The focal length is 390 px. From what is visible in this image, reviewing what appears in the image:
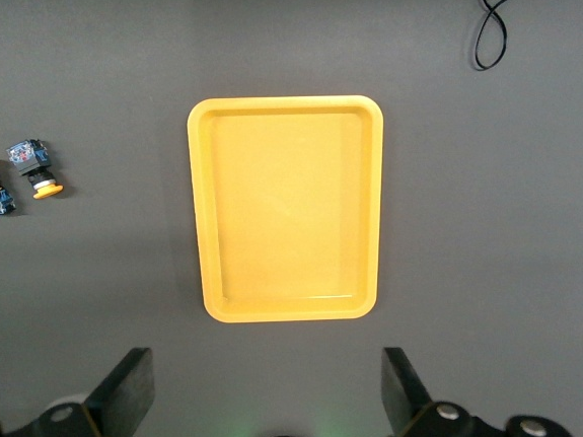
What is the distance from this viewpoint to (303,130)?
561 mm

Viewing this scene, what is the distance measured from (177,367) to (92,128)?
0.41 metres

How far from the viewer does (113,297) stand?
0.62 meters

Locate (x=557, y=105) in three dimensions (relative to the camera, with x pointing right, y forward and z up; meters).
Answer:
(0.383, 0.568, 0.162)

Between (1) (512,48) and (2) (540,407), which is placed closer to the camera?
(1) (512,48)

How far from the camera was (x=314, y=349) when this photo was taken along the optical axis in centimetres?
65.9

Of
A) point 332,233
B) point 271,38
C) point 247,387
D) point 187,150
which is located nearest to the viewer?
point 271,38

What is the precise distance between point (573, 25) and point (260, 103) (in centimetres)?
44.1

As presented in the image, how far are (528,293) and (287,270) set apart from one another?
1.313 ft

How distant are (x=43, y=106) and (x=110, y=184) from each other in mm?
137

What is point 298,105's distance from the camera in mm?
529

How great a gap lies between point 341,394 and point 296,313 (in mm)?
194

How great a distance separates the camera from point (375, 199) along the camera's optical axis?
565 millimetres

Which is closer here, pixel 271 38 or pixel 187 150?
pixel 271 38

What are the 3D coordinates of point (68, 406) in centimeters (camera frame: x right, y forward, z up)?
(-6.2, 10.6, -5.2)

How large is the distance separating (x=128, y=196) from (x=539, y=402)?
2.595ft

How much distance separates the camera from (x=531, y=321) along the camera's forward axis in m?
0.66

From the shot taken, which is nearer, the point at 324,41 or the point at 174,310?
the point at 324,41

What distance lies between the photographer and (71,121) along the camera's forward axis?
1.806ft

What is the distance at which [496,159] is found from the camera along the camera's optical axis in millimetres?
585

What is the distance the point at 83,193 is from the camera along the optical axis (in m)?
0.58

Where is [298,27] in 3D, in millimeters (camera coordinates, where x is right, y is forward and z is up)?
(9, 529, 256)

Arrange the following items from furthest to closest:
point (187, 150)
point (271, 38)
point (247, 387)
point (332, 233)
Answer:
point (247, 387) → point (332, 233) → point (187, 150) → point (271, 38)
